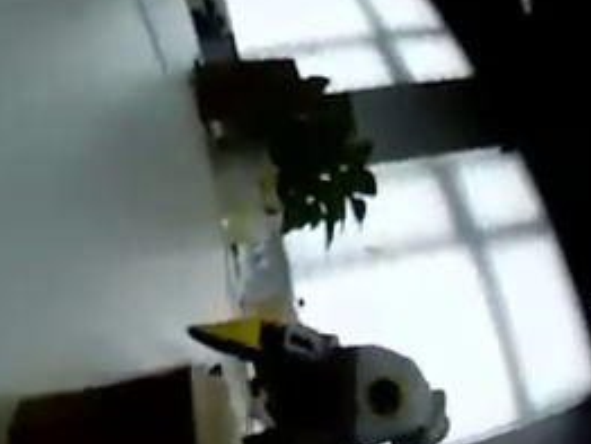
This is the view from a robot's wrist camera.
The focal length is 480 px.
Input: depth of point (364, 89)
Output: 3.29 meters
Input: depth of point (513, 341)
Output: 2.55 meters
Input: depth of point (418, 185)
Output: 2.97 meters
